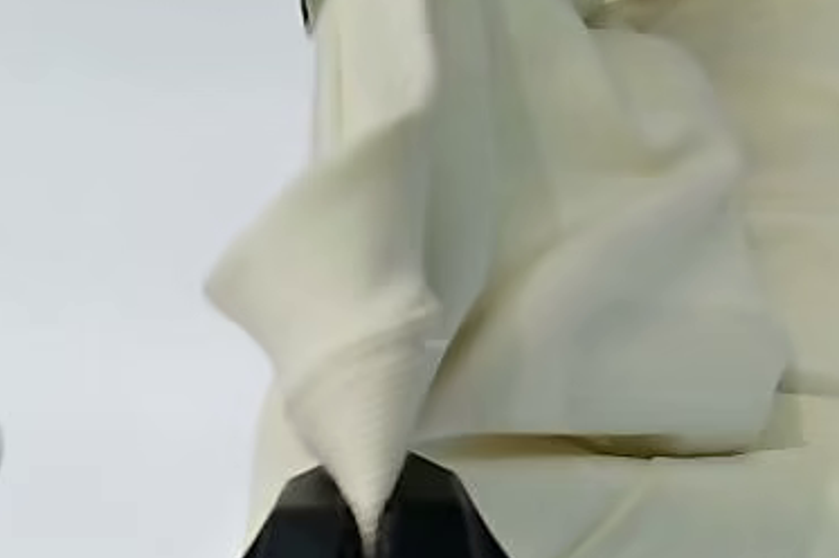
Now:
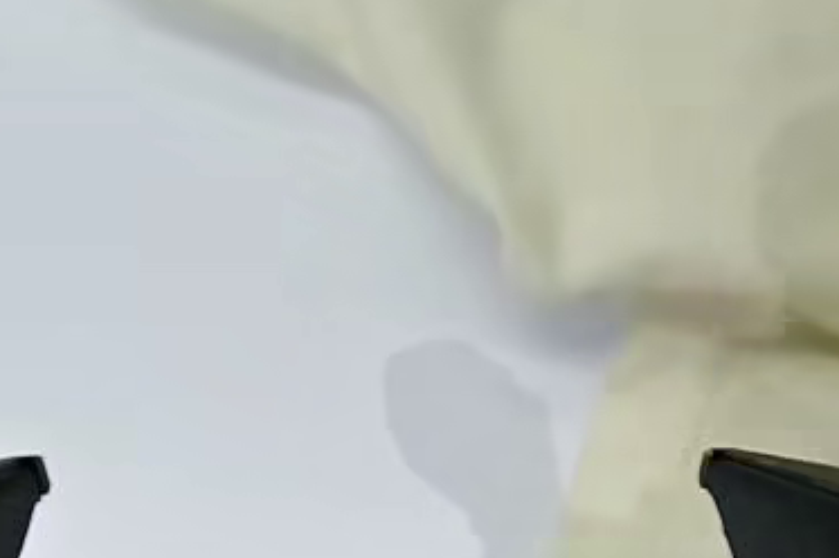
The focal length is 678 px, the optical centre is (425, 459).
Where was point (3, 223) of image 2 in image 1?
out of view
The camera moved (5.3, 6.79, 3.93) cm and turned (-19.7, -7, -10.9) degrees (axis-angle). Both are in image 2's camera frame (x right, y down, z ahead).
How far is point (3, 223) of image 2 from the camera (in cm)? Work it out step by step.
Match in image 1: out of view, so can't triangulate
Depth by eye: about 23.9 cm
